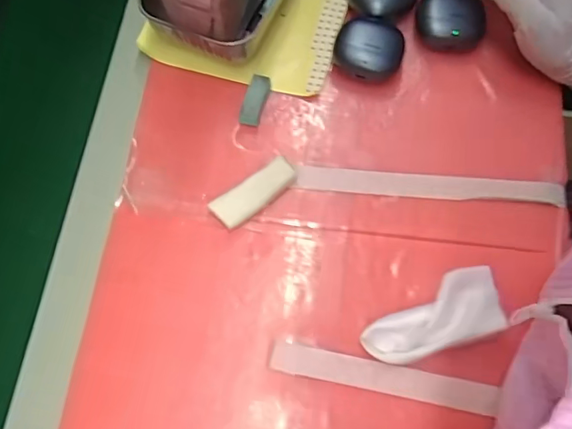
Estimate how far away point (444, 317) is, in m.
0.343
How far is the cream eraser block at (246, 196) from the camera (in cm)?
38.5
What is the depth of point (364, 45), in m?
0.398
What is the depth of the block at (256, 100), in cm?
40.2
